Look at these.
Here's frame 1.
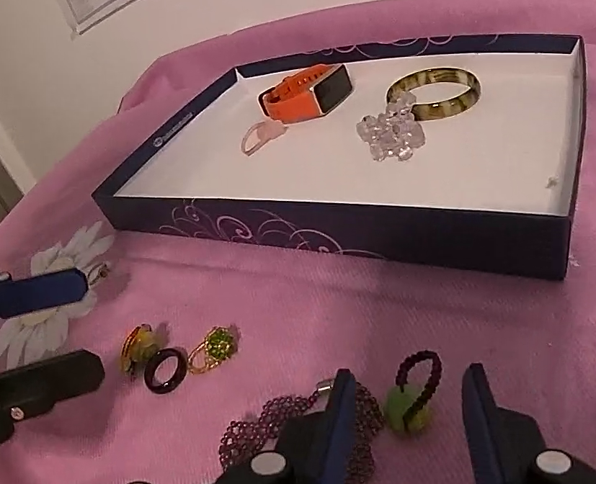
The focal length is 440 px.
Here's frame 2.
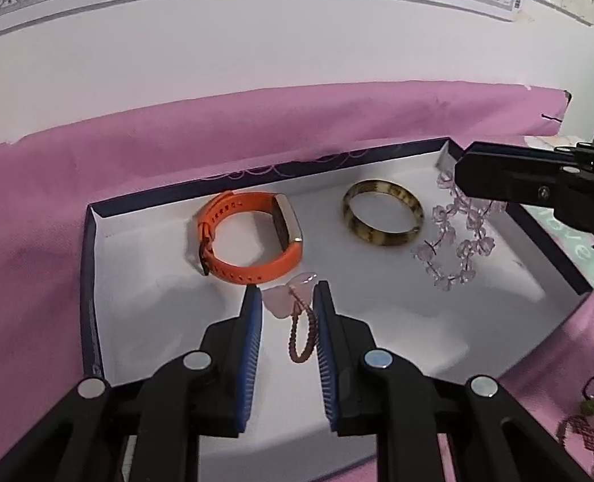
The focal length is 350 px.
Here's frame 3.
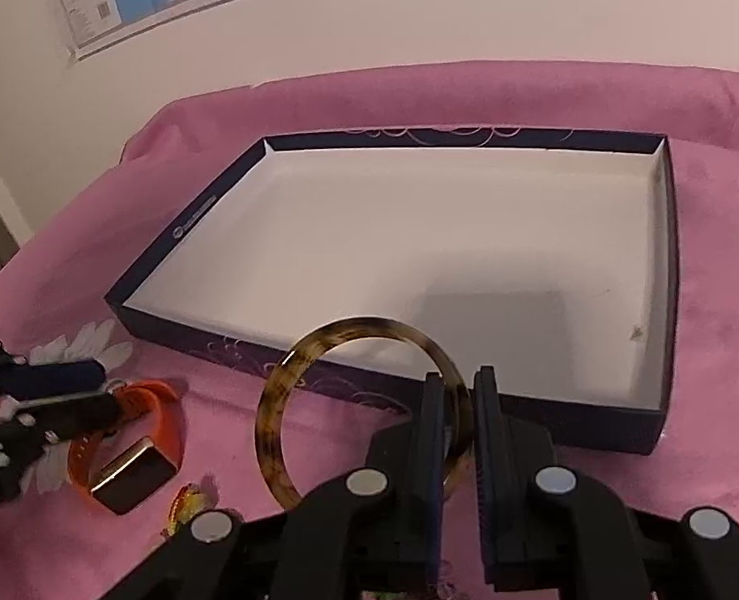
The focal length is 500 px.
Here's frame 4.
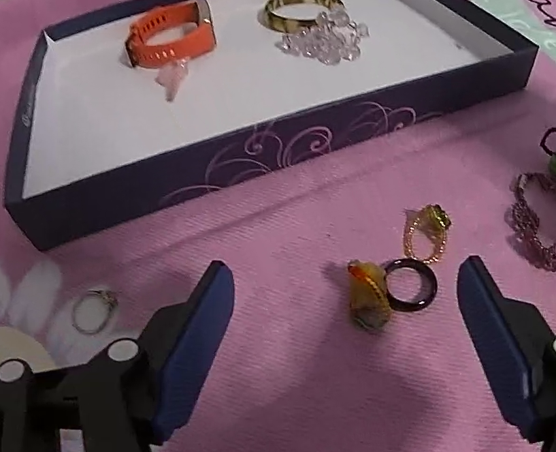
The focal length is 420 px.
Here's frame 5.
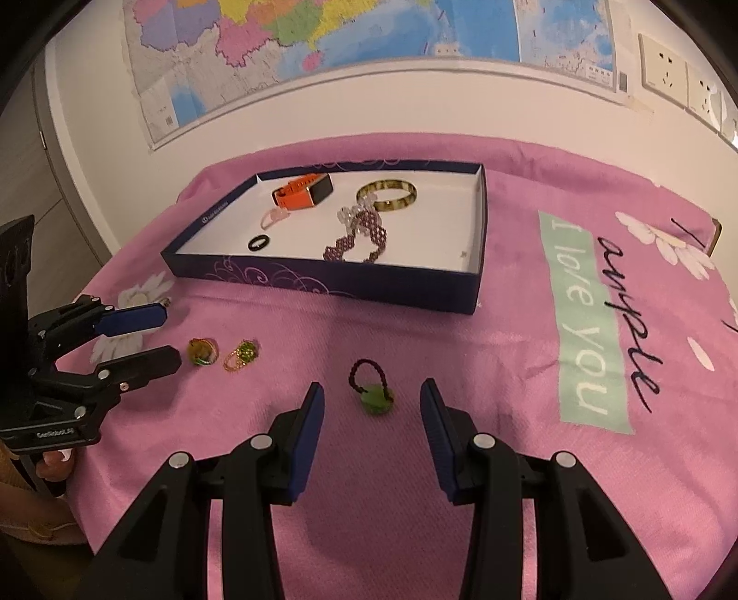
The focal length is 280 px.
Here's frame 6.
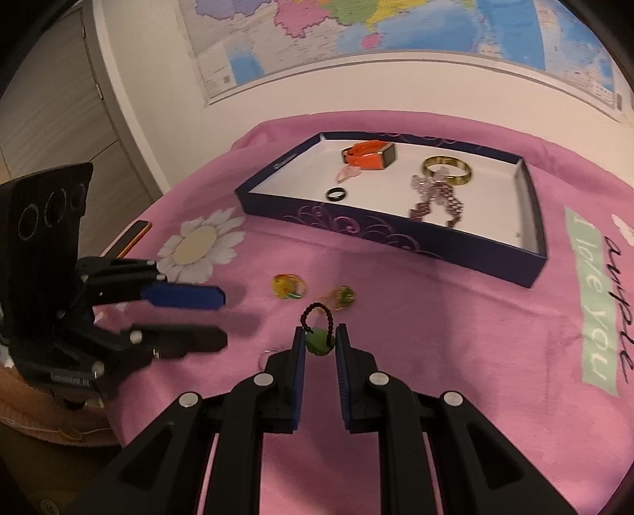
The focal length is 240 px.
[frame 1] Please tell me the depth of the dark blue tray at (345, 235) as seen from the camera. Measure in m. 0.184 metres
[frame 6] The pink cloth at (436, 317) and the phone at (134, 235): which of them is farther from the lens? The phone
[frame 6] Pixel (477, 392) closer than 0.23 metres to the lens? Yes
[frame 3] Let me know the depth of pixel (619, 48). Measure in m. 0.294 metres
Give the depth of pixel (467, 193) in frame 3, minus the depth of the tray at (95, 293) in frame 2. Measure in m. 0.125 metres
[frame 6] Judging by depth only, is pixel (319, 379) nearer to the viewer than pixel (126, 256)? Yes
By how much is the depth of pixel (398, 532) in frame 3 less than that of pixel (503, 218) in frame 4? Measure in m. 0.097 metres
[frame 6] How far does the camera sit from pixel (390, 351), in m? 0.129 metres
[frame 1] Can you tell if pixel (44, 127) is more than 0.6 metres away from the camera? Yes
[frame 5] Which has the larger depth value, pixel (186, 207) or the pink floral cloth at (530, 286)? Pixel (186, 207)
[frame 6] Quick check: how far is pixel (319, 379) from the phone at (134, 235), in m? 0.388 metres
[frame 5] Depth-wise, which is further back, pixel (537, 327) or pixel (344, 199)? Pixel (344, 199)
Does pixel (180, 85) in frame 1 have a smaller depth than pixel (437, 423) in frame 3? No
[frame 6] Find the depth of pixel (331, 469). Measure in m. 0.091 metres
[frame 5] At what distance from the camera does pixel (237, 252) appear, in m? 0.251 metres
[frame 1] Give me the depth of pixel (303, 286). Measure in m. 0.192 metres
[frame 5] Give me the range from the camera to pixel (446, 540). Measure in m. 0.085 metres
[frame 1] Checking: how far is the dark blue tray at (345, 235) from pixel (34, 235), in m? 0.354 metres
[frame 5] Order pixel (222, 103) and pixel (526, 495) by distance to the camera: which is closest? Pixel (526, 495)
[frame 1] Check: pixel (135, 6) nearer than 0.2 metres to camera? No
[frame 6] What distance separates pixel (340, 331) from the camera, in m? 0.112 metres
